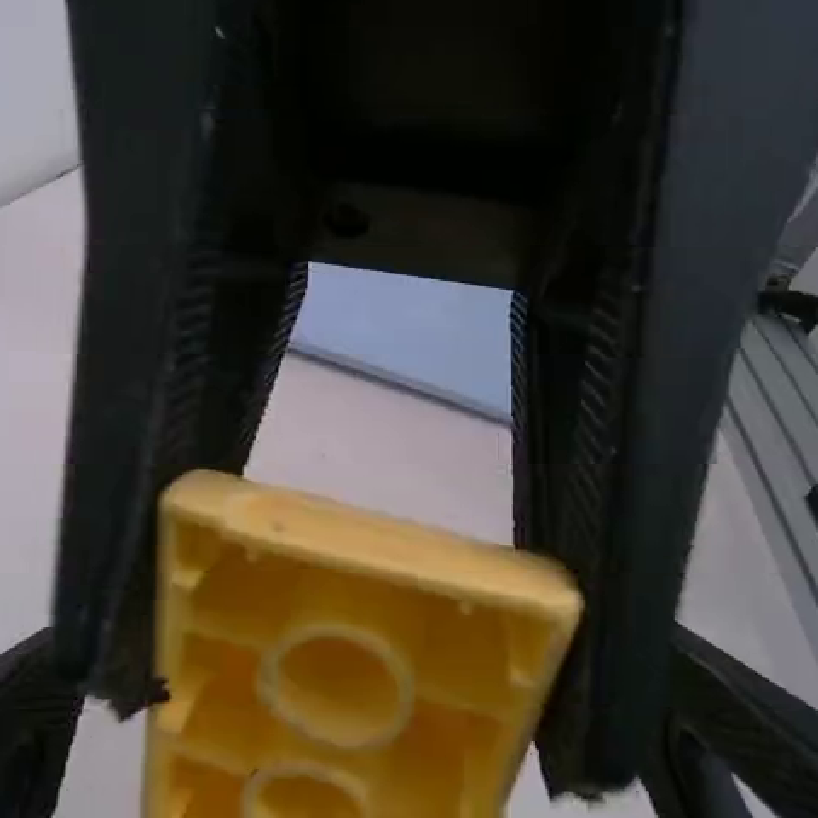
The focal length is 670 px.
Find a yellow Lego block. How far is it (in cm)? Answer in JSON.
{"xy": [357, 660], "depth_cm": 5.4}
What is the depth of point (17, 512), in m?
0.341
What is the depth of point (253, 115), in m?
0.069
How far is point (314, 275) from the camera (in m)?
0.619
